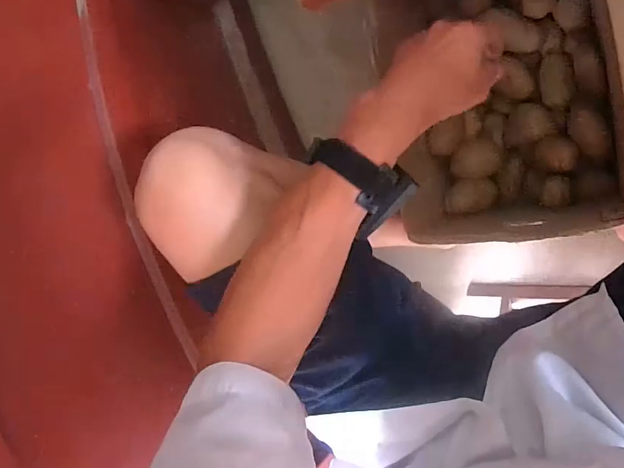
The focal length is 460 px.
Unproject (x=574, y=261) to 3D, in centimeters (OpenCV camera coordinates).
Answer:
(41.5, 4.4, 64.3)

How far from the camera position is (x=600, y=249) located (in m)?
0.621

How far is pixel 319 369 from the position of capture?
1.355 feet

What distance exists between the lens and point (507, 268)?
2.316 ft

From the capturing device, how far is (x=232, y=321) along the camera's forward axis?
13.16 inches

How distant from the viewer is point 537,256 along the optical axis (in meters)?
0.675

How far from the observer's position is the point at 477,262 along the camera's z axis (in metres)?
0.733

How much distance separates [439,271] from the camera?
75.5 cm

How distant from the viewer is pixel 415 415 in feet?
1.205

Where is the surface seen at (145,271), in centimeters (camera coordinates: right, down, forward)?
(-20.6, 4.3, 53.3)

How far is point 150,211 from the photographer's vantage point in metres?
0.368
